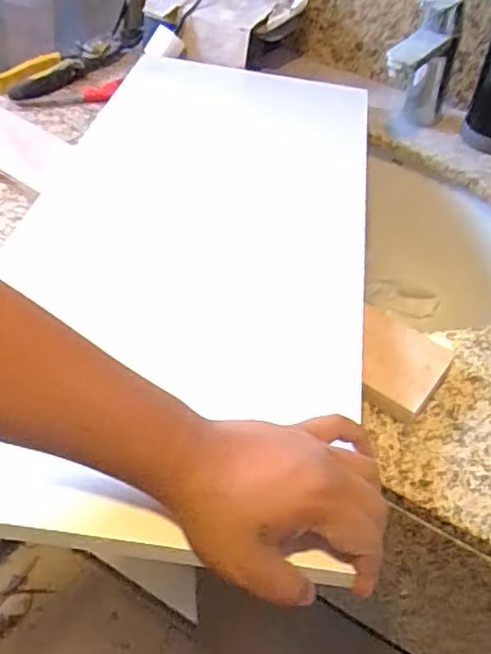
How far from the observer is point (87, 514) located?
1.204 ft

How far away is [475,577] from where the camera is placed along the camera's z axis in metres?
0.450

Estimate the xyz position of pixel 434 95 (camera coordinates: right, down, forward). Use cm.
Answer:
(25.0, -30.5, 78.7)

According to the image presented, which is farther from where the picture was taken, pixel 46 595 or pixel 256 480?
pixel 46 595

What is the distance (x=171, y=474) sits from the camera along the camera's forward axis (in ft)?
1.073

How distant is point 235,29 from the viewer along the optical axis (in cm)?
81.8

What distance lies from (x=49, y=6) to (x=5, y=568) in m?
1.039

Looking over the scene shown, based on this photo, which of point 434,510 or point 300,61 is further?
point 300,61

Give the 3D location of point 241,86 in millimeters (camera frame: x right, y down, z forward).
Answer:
(-4, -334, 852)

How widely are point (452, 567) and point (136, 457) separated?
0.278 meters

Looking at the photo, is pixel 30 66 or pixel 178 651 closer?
pixel 30 66

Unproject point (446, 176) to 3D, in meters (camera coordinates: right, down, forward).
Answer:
(0.254, -0.190, 0.754)

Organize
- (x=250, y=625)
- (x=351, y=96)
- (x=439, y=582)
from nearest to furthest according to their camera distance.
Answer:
(x=439, y=582), (x=351, y=96), (x=250, y=625)

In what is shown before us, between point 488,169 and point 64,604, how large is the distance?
1.098 meters

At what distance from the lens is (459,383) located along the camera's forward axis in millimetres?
506

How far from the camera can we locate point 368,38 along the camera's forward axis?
86.1cm

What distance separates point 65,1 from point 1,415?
940 millimetres

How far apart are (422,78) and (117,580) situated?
3.506ft

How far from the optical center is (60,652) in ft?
3.855

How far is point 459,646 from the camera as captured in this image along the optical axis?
527 mm

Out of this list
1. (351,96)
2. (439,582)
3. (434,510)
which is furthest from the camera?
(351,96)

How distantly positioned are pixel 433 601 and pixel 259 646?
0.748 meters

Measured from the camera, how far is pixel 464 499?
43.3cm
